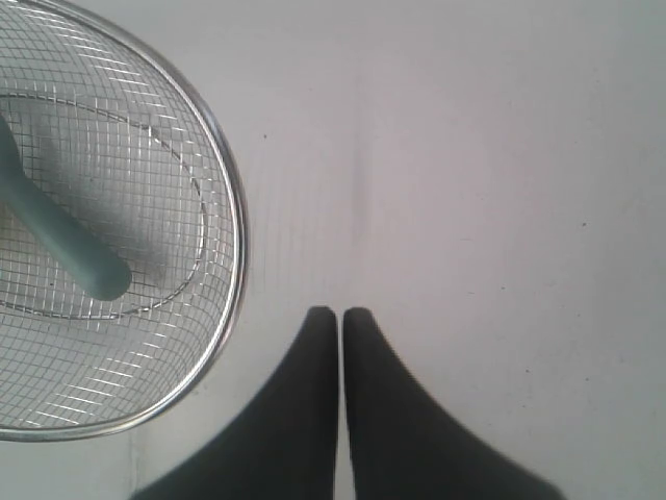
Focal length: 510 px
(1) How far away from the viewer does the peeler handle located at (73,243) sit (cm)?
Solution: 27.7 centimetres
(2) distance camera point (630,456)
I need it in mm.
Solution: 242 millimetres
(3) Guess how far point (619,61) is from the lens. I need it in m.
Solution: 0.230 metres
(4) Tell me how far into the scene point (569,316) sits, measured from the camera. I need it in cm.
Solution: 24.3 centimetres
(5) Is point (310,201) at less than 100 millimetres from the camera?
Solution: no
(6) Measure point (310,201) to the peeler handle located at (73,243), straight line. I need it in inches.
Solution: 5.1 inches
